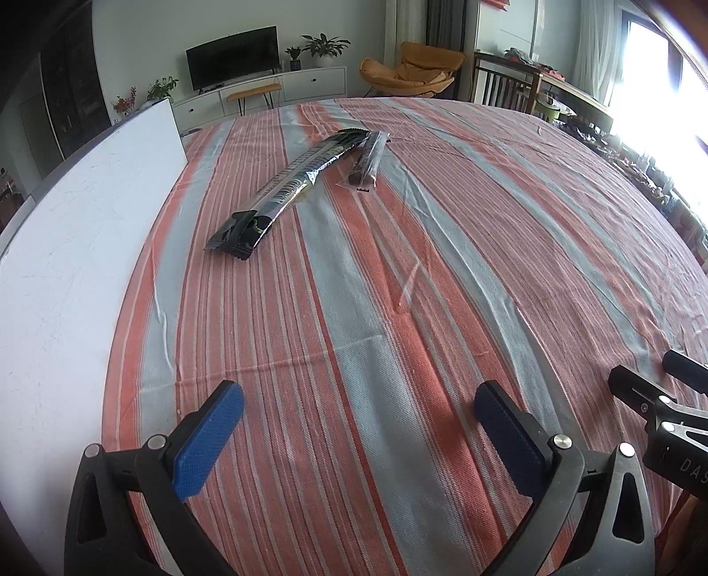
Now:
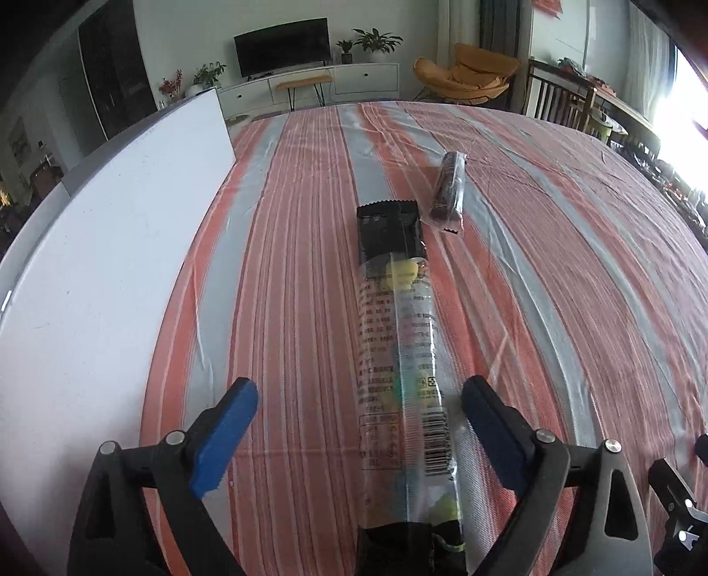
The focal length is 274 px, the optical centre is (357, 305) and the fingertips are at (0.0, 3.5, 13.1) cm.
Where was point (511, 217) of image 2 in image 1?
[428, 177]
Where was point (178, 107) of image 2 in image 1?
[132, 118]
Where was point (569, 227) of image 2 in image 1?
[489, 181]
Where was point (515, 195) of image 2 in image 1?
[435, 161]
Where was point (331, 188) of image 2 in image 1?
[268, 173]
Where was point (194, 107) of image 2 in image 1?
[149, 118]
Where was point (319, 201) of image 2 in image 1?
[257, 184]
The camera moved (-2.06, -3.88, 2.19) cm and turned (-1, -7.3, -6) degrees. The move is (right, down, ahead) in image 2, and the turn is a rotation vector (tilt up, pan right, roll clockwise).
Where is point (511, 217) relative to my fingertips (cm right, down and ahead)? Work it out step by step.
Same point in image 1: (428, 177)
Lens distortion: significant, but it mostly cancels in the depth
Corrected for the turn = (428, 177) rotated by (1, 7.3, 6) degrees = (482, 176)
Parallax in y = 176 - 217 = -41 px
Pixels from centre = 176 - 305 = -129 px
Depth = (focal length · move down - pixels from centre · move ahead) / parallax = (274 · (-3.88) - (-129) · 2.19) / (-41) = (-1063.12 - (-282.51)) / (-41) = -780.61 / (-41) = 19.0 cm
Right of the camera ≈ 12.6 cm
Down from the camera ≈ -7.2 cm
Offset = (right, down, depth) - fingertips = (12.6, -7.2, 19.0) - (0.0, 3.5, 13.1) = (12.6, -10.7, 5.9) cm
If I closed now, would that point be between the fingertips? no
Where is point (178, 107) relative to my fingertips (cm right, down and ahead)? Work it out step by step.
Same point in image 1: (132, 118)
Lens distortion: too large to triangulate
Depth ≈ 13.8 cm
Right of the camera ≈ -14.3 cm
Down from the camera ≈ -15.7 cm
Offset = (right, down, depth) - fingertips = (-14.3, -15.7, 13.8) - (0.0, 3.5, 13.1) = (-14.3, -19.2, 0.7) cm
If I closed now, would that point be between the fingertips? no
